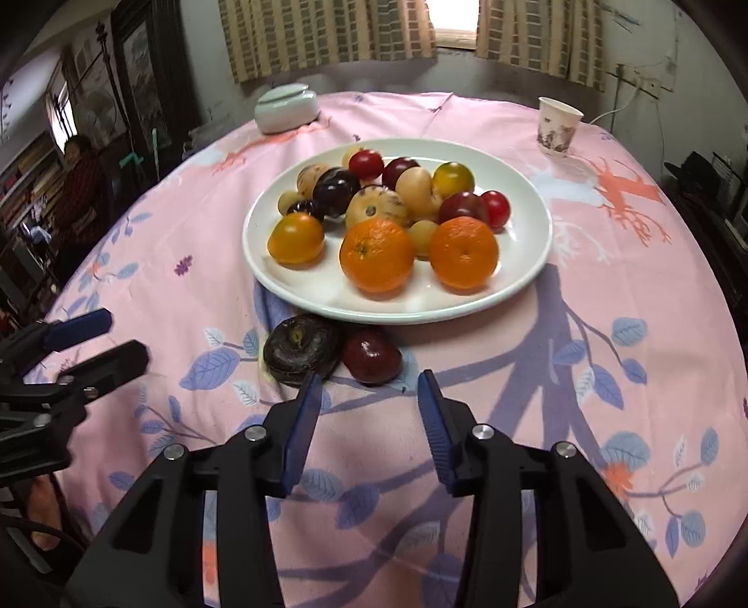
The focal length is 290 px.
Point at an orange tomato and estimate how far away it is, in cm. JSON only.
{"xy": [297, 239], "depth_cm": 19.6}
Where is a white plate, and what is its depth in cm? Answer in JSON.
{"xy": [320, 290], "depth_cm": 19.8}
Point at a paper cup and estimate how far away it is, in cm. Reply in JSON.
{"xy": [559, 119], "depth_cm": 27.7}
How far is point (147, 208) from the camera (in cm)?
34.9
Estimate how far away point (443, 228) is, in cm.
16.7
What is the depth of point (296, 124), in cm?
47.3
